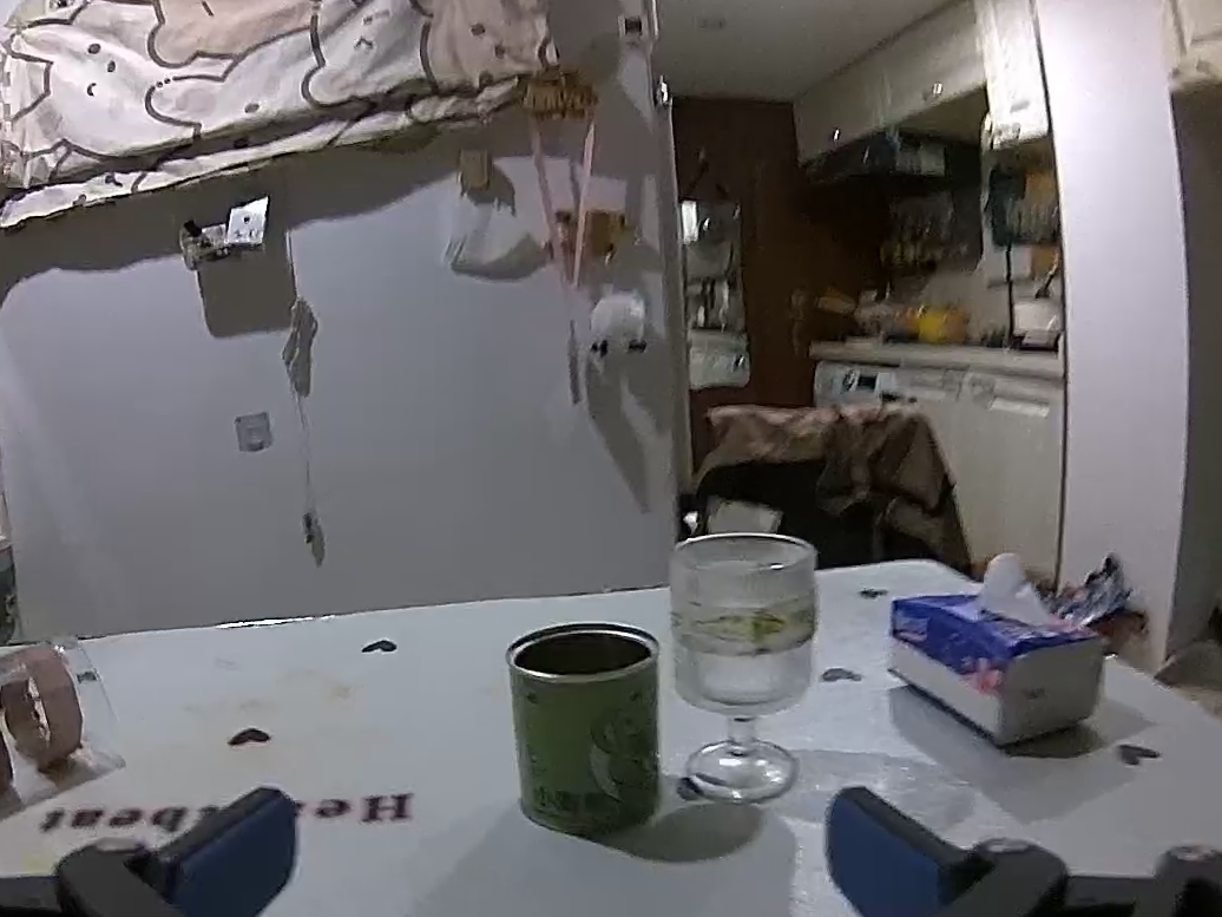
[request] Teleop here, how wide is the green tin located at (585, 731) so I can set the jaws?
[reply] 6.8 cm.
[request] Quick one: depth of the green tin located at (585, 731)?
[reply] 39.5 cm.
